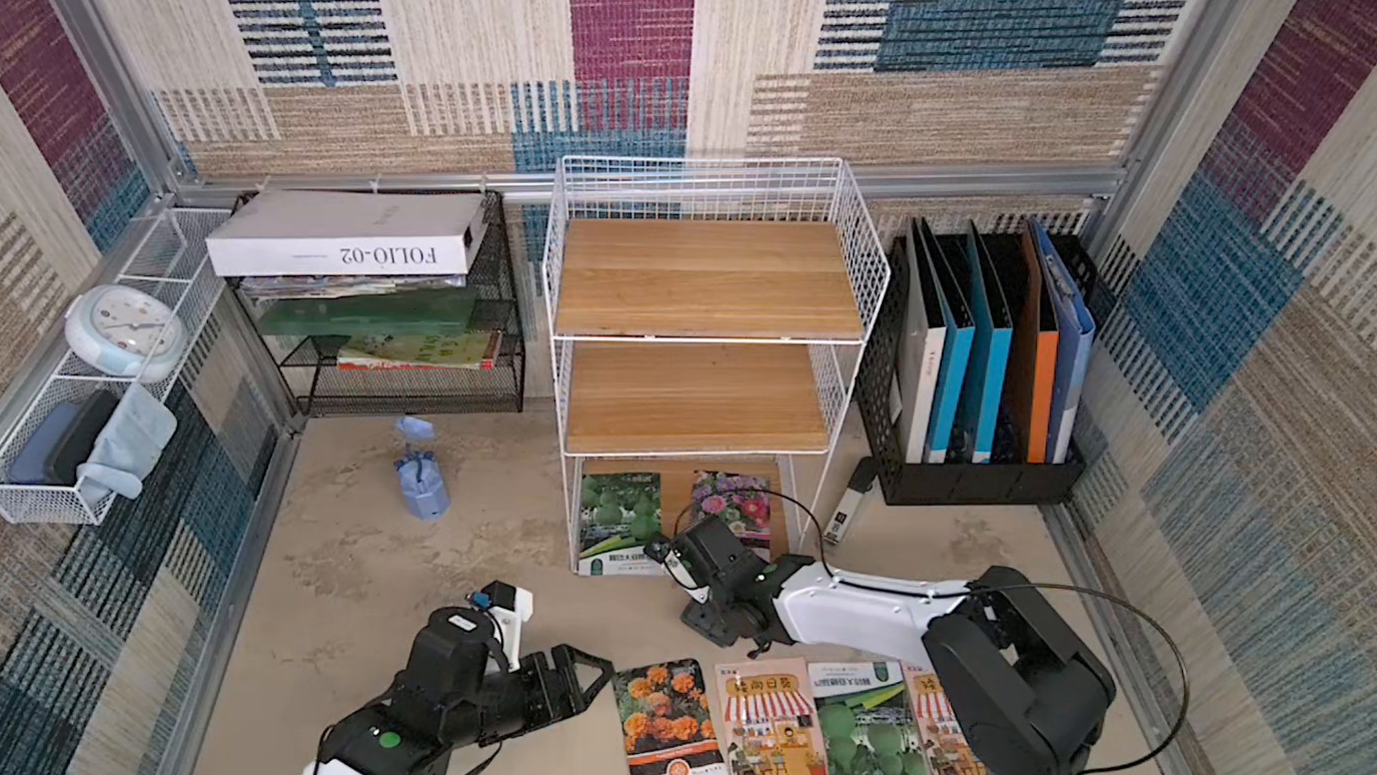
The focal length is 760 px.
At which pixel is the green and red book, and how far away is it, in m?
(478, 352), 1.022 m
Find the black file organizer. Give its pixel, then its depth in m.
(972, 351), 0.903 m
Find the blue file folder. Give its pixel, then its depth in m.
(1073, 326), 0.881 m
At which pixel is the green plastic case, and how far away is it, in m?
(443, 314), 1.016 m
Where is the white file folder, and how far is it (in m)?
(926, 335), 0.884 m
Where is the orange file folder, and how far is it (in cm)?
(1042, 409), 98.8 cm
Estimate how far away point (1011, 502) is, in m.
1.088
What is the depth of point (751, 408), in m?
0.872
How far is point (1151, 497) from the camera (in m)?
0.964
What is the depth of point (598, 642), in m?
0.983
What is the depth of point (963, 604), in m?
0.548
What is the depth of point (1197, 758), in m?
0.896
